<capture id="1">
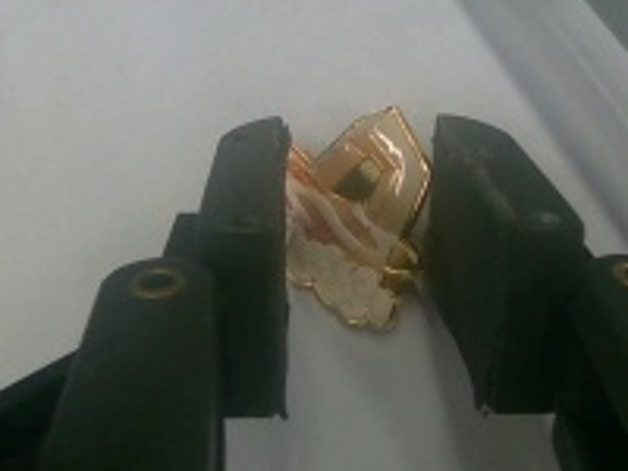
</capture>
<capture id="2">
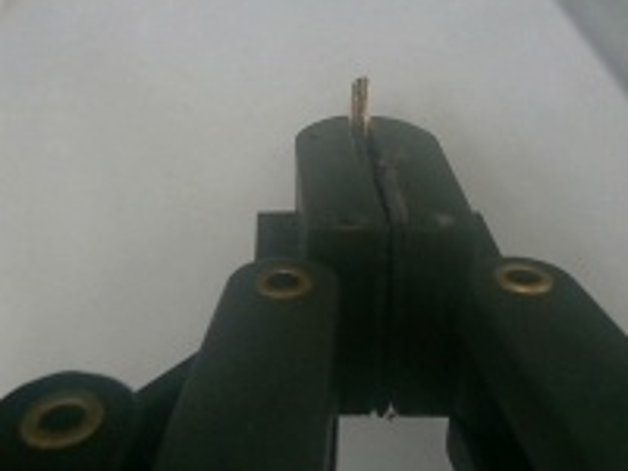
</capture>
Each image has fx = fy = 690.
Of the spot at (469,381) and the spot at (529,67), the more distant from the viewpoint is the spot at (529,67).
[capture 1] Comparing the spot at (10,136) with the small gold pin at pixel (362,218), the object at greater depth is the spot at (10,136).
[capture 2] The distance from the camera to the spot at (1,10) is 17.9 centimeters.
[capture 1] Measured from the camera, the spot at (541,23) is 12.1 centimeters away.
